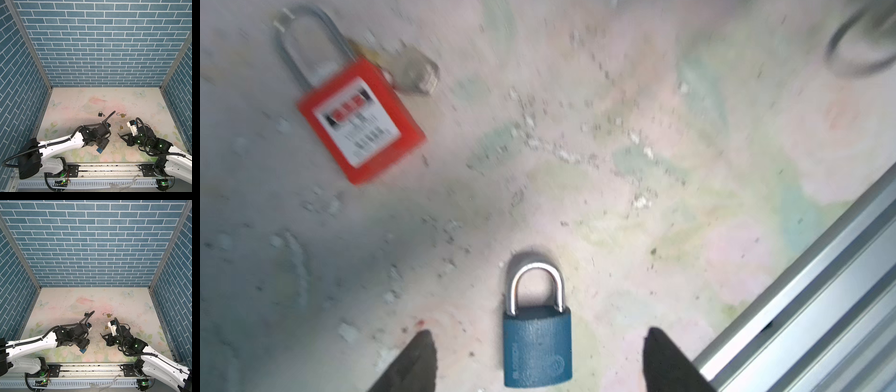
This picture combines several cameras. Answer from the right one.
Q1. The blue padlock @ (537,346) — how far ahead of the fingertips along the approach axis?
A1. 0.048 meters

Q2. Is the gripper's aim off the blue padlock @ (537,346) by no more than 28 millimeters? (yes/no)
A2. no

